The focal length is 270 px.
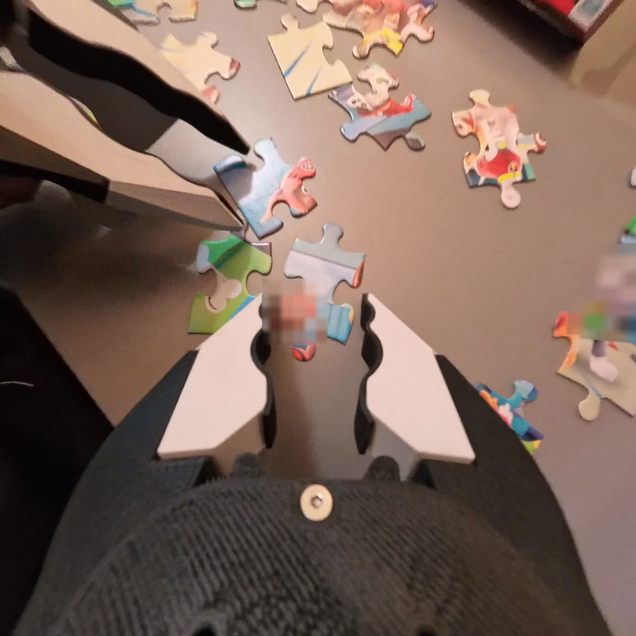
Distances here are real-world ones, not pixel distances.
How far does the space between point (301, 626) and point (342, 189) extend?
7.35 inches

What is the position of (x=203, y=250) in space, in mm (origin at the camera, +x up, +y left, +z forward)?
(41, 71, 165)

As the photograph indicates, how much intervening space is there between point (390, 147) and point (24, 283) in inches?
9.60

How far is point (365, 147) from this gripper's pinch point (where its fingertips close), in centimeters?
10.8

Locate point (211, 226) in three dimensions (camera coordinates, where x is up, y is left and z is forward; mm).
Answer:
(50, 58, 145)

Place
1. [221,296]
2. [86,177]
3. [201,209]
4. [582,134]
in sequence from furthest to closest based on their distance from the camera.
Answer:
[582,134]
[221,296]
[201,209]
[86,177]

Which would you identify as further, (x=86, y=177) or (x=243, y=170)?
(x=243, y=170)

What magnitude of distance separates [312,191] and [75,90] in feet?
0.408

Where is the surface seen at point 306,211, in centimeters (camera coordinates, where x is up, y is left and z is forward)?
(6.8, 0.7, 17.0)

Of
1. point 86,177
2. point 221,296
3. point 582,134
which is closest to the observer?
point 86,177

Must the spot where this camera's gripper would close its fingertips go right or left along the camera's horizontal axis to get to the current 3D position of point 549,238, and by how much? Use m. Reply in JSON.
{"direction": "right", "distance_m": 0.144}

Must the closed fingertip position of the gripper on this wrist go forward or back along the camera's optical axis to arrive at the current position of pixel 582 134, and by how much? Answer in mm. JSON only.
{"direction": "forward", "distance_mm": 27}

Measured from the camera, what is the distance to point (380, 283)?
0.162 m

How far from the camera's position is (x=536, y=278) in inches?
6.37

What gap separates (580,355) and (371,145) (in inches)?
7.11

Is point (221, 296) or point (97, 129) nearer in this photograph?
point (97, 129)

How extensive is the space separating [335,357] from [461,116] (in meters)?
0.185

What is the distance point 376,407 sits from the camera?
0.239 feet

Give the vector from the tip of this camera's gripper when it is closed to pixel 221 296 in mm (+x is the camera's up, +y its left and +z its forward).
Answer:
(-2, 58, 7)

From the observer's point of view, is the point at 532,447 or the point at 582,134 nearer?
the point at 532,447

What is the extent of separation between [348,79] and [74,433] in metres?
0.285

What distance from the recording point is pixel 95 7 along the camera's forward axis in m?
0.113

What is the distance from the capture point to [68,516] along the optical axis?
0.168ft

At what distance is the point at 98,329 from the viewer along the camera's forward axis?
0.510 feet

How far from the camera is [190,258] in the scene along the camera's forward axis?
0.538ft

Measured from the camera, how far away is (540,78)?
18.8cm

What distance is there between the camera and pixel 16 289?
159 mm
